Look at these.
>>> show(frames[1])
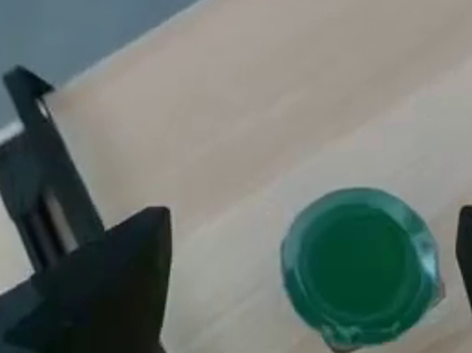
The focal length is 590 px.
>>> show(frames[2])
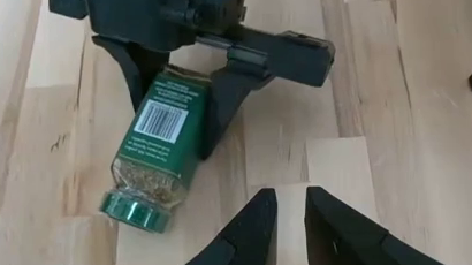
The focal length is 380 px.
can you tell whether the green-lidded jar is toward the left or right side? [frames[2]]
Left.

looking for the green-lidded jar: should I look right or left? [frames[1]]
Right.

